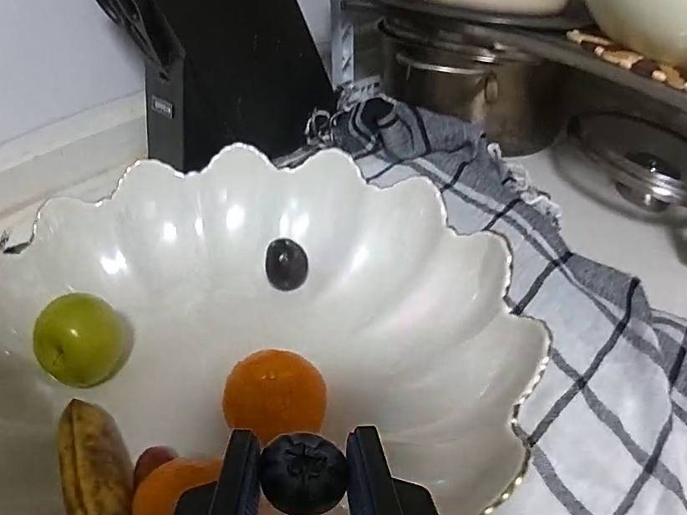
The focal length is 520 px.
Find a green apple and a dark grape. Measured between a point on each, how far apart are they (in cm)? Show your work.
Green apple: pixel (78, 349), depth: about 23.9 cm
Dark grape: pixel (286, 264), depth: about 29.8 cm
Offset in the image plane: about 11.2 cm
Depth offset = 29.8 - 23.9 = 5.9 cm
Distance = sqrt(offset in the image plane^2 + depth offset^2) = sqrt(11.2^2 + 5.9^2) = 12.7 cm
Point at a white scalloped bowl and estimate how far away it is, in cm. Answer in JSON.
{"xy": [419, 318], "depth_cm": 26.6}
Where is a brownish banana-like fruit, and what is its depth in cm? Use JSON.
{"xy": [93, 476], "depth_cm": 18.9}
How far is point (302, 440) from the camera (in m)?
0.123
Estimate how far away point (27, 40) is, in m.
0.364
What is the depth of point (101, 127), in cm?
44.3
